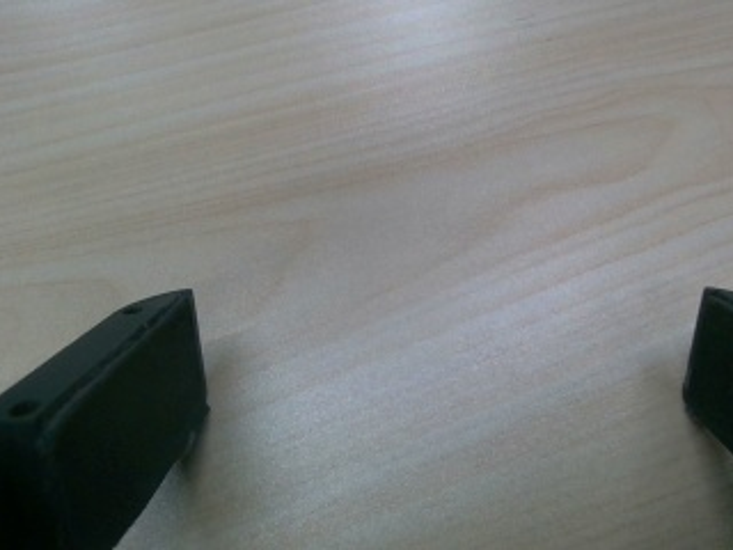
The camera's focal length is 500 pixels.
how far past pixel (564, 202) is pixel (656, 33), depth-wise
2.8 cm
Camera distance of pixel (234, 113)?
15.3 cm
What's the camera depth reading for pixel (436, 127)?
15.0 cm
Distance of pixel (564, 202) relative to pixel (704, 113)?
6.1 cm
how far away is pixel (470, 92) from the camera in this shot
15.5 cm
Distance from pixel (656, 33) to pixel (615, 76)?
2.8 cm
